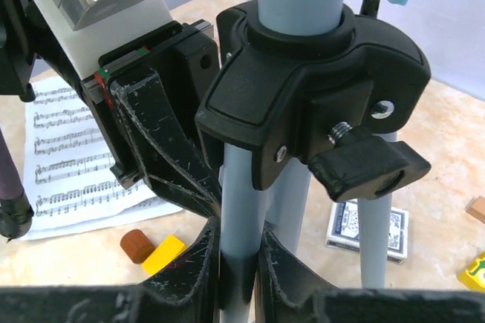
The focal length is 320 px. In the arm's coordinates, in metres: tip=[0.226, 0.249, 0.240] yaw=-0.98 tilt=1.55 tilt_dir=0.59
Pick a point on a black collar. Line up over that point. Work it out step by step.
Black collar: at (284, 82)
Spot straight below the gripper: (241, 224)
Gap right in the picture ~ 0.015 m
Gap up in the picture ~ -0.001 m
Picture right, in the arm's axes = (cos(yaw), sin(yaw)) = (cos(-0.98), sin(-0.98)) = (0.557, -0.830)
Picture up, in the arm's axes = (-sin(yaw), cos(yaw)) = (0.830, 0.557)
Move = gap right * picture right + gap up * picture up = 0.015 * (0.557, -0.830) + (-0.001) * (0.830, 0.557) = (0.008, -0.013) m
New position = tip + move = (0.226, 0.249) + (0.008, -0.013) = (0.234, 0.236) m
Length of the move = sqrt(0.008**2 + (-0.013)**2) = 0.015 m
Already lined up (within 0.02 m)? 0.015 < 0.02, so yes
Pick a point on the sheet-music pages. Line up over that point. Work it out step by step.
Sheet-music pages: at (72, 170)
Spot straight below the gripper: (241, 224)
Gap right in the picture ~ -0.247 m
Gap up in the picture ~ 0.217 m
Picture right, in the arm's axes = (cos(yaw), sin(yaw)) = (cos(-0.98), sin(-0.98)) = (0.557, -0.830)
Picture up, in the arm's axes = (-sin(yaw), cos(yaw)) = (0.830, 0.557)
Move = gap right * picture right + gap up * picture up = -0.247 * (0.557, -0.830) + 0.217 * (0.830, 0.557) = (0.043, 0.326) m
New position = tip + move = (0.226, 0.249) + (0.043, 0.326) = (0.269, 0.575) m
Length of the move = sqrt(0.043**2 + 0.326**2) = 0.329 m
Already lined up (within 0.02 m)? 0.329 >= 0.02, so no
